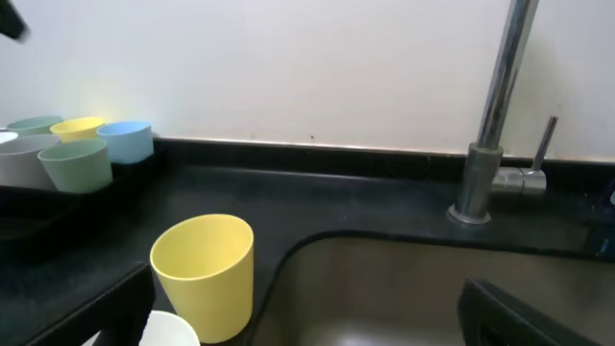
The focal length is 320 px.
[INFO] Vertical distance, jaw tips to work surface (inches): 6.5
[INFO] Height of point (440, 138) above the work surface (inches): 2.4
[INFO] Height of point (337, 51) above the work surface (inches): 7.1
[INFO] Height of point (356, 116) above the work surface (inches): 3.5
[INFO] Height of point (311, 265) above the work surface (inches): 0.0
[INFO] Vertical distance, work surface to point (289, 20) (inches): 8.6
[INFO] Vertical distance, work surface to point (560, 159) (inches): 1.5
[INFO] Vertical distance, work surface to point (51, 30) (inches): 8.5
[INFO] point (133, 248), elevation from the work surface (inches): 0.0
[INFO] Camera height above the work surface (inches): 9.4
